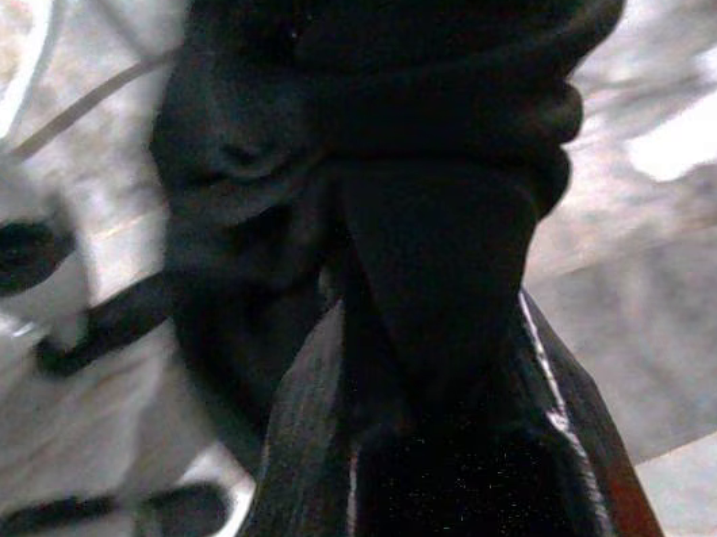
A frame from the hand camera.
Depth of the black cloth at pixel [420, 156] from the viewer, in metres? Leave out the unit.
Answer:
0.06
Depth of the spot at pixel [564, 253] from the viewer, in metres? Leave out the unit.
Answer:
0.81
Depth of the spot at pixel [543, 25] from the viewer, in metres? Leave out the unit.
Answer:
0.06
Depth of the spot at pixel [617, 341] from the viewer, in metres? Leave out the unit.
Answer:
0.78
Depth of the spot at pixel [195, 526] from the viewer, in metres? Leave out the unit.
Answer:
0.63
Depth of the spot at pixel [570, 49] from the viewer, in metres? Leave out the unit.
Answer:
0.06
